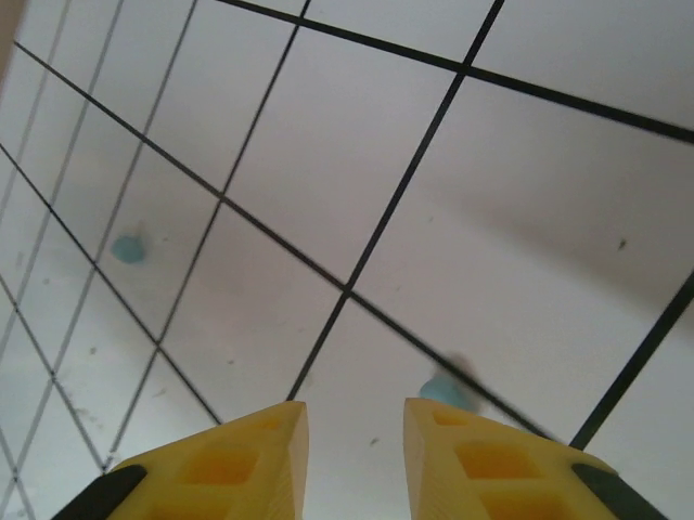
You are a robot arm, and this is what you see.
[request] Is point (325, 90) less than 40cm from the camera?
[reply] yes
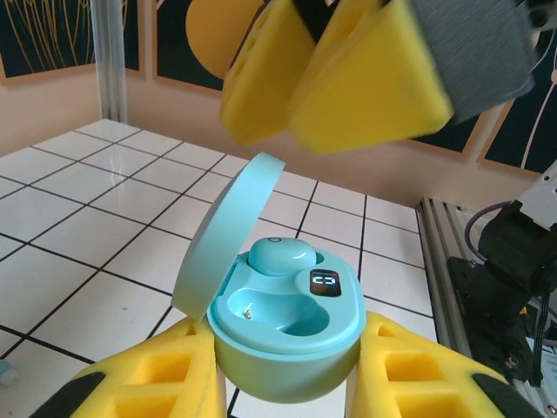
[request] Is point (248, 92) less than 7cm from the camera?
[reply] no
